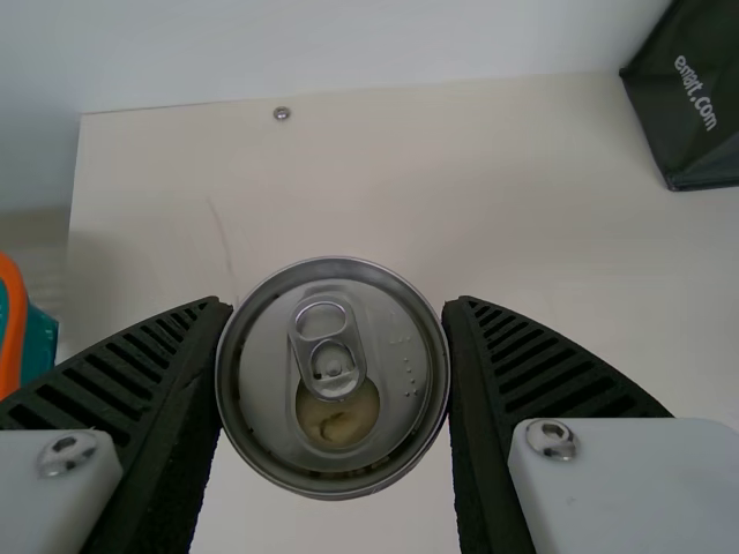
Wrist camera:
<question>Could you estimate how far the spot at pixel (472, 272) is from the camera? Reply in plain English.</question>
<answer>0.340 m.</answer>
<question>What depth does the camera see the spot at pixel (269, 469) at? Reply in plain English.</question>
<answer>Roughly 0.095 m.</answer>
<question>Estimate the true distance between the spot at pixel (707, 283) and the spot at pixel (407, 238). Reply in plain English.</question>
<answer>Looks like 0.234 m.</answer>
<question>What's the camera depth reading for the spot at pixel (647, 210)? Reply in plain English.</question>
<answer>It's roughly 0.363 m from the lens.</answer>
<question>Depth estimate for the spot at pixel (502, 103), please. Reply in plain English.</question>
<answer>Around 0.394 m.</answer>
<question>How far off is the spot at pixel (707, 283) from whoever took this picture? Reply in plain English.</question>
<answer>Its depth is about 0.343 m.</answer>
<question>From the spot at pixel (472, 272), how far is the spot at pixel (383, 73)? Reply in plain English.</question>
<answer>0.185 m</answer>
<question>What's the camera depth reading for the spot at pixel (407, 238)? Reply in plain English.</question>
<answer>About 0.348 m.</answer>
